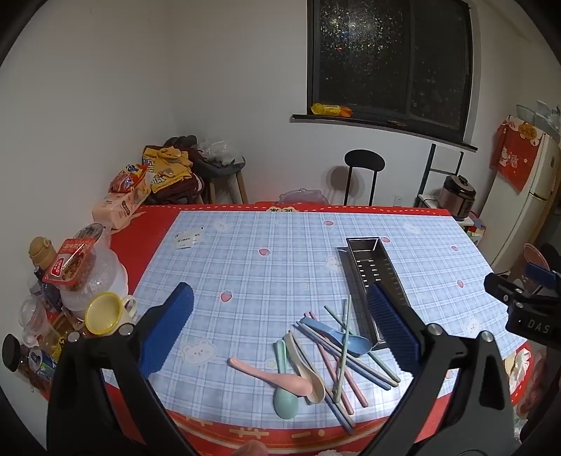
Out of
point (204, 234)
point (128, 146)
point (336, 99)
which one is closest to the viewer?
point (204, 234)

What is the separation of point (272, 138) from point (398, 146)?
86.6 centimetres

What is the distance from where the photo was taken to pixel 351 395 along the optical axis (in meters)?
0.266

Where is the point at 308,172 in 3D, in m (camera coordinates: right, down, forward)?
(0.184, -0.351, 1.412)

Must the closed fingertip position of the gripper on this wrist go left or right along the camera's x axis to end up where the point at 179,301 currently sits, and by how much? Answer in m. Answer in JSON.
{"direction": "left", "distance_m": 0.048}

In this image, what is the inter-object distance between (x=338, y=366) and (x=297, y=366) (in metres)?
0.074

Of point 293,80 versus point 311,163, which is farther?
point 311,163

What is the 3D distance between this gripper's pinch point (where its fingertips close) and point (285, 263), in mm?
397

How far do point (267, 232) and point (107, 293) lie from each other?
451mm

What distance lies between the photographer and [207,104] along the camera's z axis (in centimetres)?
113.4

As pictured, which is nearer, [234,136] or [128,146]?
[128,146]

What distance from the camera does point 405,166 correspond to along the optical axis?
135.3 centimetres

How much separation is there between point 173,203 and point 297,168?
2.758 ft

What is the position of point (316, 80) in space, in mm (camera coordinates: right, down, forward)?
(223, -912, 1127)

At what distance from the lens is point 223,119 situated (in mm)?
1197

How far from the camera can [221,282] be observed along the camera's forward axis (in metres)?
0.473

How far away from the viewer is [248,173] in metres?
1.402

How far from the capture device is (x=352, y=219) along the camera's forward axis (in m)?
0.667

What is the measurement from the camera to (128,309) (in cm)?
35.6

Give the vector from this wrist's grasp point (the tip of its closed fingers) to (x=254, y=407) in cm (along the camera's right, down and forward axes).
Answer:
(-4.3, 26.1, 12.6)

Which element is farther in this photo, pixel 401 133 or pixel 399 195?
pixel 399 195

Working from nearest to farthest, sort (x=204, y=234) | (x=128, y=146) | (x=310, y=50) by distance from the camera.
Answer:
(x=204, y=234)
(x=128, y=146)
(x=310, y=50)

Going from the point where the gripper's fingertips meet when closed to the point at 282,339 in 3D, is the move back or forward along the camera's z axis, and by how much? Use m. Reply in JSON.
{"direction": "forward", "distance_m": 0.235}

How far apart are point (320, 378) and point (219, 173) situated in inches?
40.75

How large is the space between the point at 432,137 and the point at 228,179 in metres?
1.503

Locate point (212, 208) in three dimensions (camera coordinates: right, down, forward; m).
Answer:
(-0.234, -0.058, 0.717)

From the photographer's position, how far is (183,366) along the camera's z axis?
0.999ft
